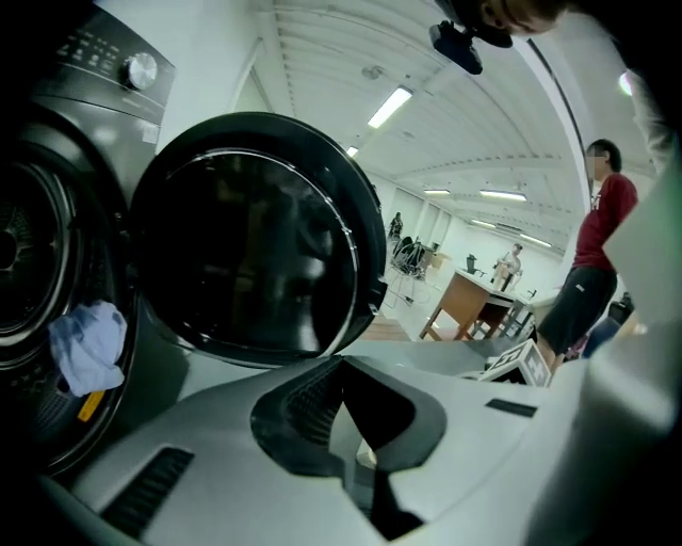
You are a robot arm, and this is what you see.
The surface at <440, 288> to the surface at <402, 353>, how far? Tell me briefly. That's roughly 3.35 metres.
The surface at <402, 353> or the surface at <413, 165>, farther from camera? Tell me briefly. Farther: the surface at <413, 165>
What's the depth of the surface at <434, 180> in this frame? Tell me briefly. 4.24 metres, roughly.
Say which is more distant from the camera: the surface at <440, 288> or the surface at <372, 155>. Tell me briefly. Looks like the surface at <372, 155>.
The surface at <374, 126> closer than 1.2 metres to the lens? no
